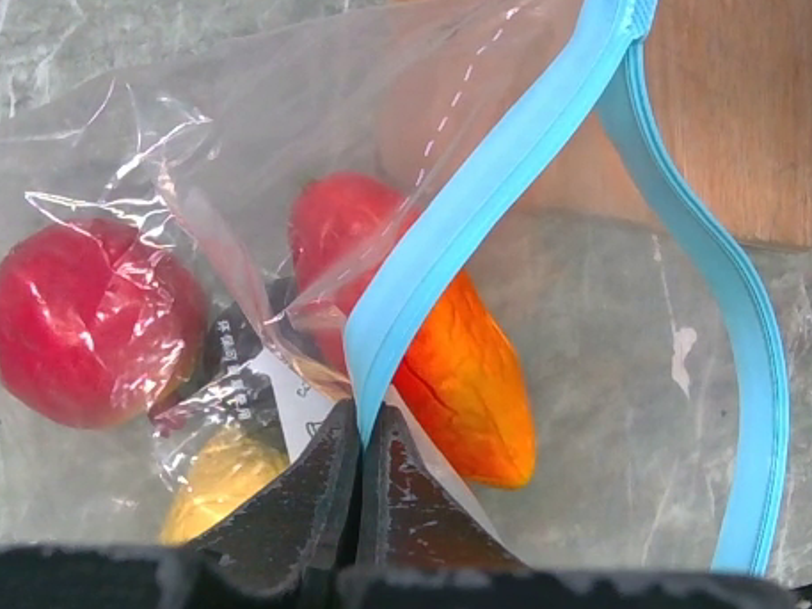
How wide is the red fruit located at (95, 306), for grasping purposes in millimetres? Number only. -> 70
